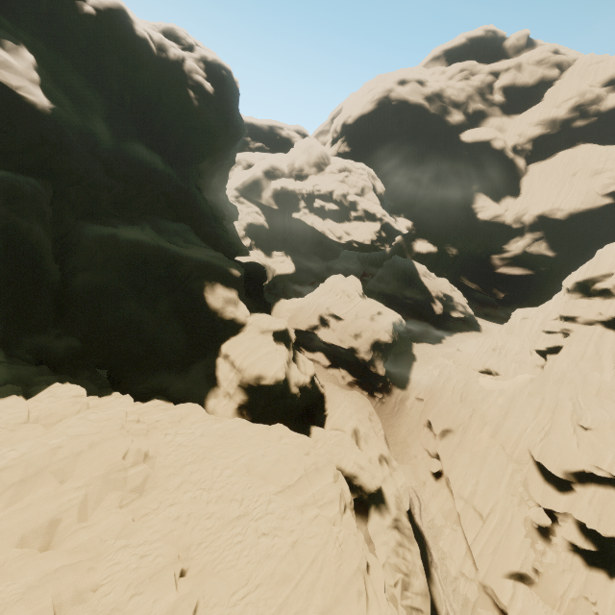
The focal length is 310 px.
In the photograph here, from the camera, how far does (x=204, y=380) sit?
2511cm

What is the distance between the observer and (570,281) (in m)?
41.9

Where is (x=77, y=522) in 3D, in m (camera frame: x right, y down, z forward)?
(-9.17, 8.56, 12.25)

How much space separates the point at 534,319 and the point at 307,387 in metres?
44.9

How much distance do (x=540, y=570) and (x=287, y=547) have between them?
883 inches

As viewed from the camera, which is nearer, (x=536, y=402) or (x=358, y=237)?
(x=536, y=402)

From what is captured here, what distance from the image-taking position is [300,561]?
13516mm

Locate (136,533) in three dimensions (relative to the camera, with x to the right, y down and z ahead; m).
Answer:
(-7.04, 9.34, 12.69)

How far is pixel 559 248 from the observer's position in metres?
71.8

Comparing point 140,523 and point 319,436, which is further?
point 319,436

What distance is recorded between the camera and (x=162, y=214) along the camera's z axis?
34.1 m

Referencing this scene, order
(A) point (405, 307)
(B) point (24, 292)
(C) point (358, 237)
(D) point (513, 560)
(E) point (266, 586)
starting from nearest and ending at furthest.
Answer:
(E) point (266, 586)
(B) point (24, 292)
(D) point (513, 560)
(C) point (358, 237)
(A) point (405, 307)

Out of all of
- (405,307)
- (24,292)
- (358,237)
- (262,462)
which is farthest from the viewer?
(405,307)

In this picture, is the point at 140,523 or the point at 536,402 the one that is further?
the point at 536,402

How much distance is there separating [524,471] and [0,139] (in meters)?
48.6

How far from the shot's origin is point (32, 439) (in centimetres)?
1367

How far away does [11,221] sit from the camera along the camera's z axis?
1944cm

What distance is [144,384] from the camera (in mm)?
23703

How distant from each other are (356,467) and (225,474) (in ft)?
37.4

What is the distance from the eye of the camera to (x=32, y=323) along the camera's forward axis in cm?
2033

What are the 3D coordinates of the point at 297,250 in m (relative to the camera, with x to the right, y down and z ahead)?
(-2.17, -12.30, 66.12)

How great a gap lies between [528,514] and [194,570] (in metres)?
26.8

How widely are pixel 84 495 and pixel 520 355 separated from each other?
47195 millimetres
